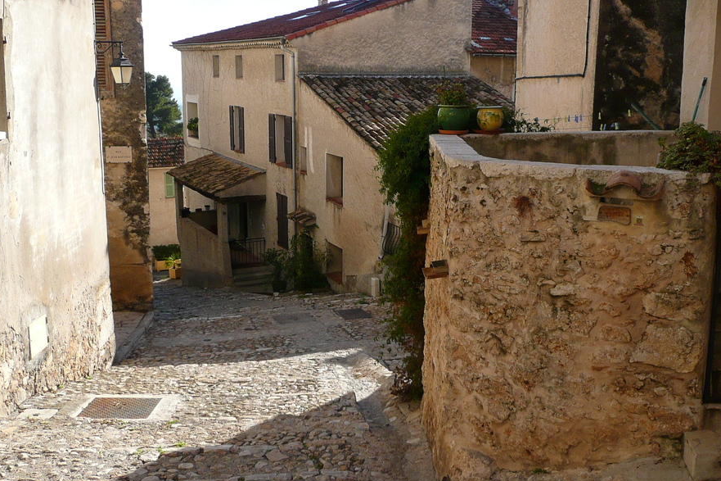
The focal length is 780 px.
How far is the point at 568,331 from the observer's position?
4778mm

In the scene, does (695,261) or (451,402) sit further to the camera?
(451,402)

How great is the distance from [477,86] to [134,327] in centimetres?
1025

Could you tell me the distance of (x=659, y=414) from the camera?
188 inches

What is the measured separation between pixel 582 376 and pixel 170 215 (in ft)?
89.0

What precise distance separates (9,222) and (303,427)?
135 inches

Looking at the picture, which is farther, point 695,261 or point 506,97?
point 506,97

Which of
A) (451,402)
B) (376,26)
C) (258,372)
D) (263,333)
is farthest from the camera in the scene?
(376,26)

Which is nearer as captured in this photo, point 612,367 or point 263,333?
point 612,367

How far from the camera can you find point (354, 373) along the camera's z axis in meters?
9.71

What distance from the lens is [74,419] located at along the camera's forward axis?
25.5ft

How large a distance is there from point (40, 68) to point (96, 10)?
6.77 m

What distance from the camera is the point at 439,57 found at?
1948 centimetres

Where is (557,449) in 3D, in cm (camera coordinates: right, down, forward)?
(126, 133, 496)

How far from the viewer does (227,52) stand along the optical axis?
22.7 metres

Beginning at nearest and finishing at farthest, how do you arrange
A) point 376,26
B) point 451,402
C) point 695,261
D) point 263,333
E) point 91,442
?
point 695,261, point 451,402, point 91,442, point 263,333, point 376,26

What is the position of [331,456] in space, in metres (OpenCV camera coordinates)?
(-0.25, 1.82, 6.61)

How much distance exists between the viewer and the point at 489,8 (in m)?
22.2

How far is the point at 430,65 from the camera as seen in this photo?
19.5 m

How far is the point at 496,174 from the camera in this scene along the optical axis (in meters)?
4.78

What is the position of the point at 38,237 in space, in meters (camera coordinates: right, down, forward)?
(-3.42, -0.04, 8.35)

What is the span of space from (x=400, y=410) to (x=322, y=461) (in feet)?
4.86

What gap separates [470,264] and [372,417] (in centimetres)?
332
